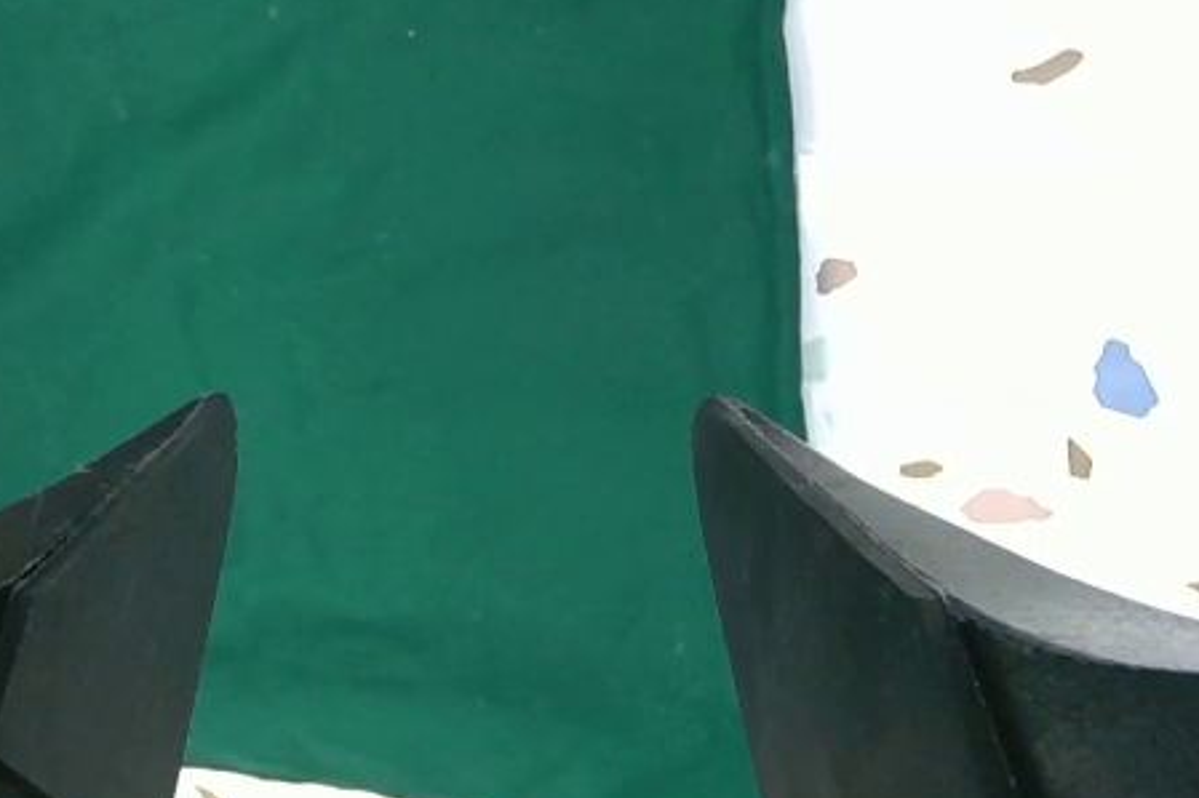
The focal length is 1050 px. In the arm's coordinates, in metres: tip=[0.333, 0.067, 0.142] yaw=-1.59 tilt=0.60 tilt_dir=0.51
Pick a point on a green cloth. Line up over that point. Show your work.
Green cloth: at (305, 54)
Spot straight below the gripper: (638, 193)
Offset right in the picture ≈ -0.090 m
Offset up in the picture ≈ 0.030 m
Picture right, in the arm's axes = (cos(yaw), sin(yaw)) = (cos(-1.59), sin(-1.59)) = (-0.019, -1.000)
Picture up, in the arm's axes = (-sin(yaw), cos(yaw)) = (1.000, -0.019)
Move = offset right × picture right + offset up × picture up = -0.090 × (-0.019, -1.000) + 0.030 × (1.000, -0.019) = (0.032, 0.089) m
New position = tip + move = (0.333, 0.067) + (0.032, 0.089) = (0.365, 0.156) m
Distance to move = √(0.032² + 0.089²) = 0.095 m
Lined up before the move (within 0.02 m)? 0.095 ≥ 0.02, so no
